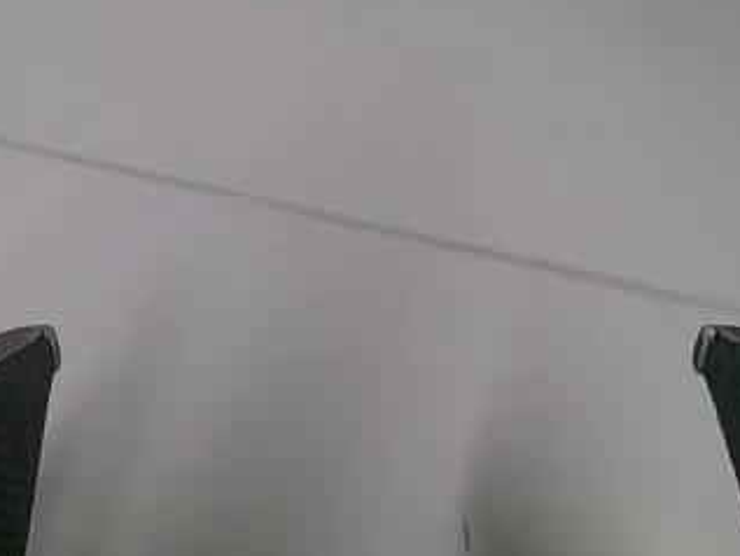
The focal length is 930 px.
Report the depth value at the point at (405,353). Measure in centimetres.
Depth: 20.8 cm.
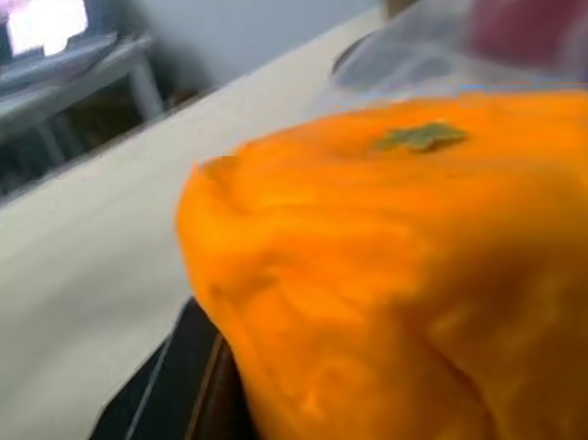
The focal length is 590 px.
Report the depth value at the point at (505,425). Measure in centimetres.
Depth: 5.6 cm.
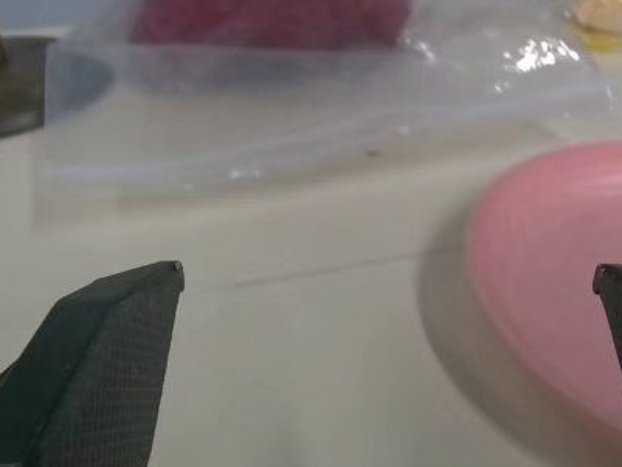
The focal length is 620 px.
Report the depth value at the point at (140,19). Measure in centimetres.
Depth: 39.7 cm.
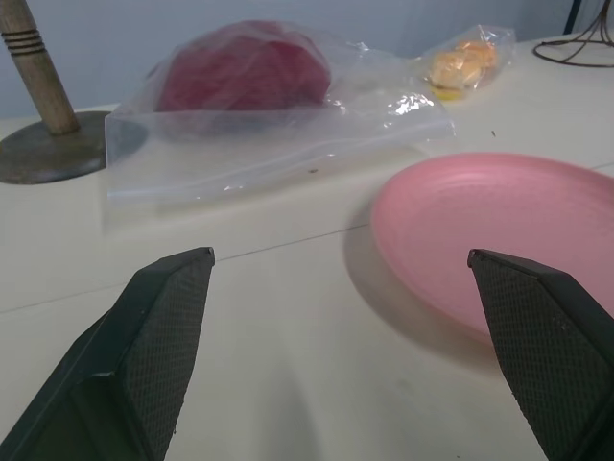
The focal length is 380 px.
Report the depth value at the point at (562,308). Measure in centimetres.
Depth: 6.6 cm.
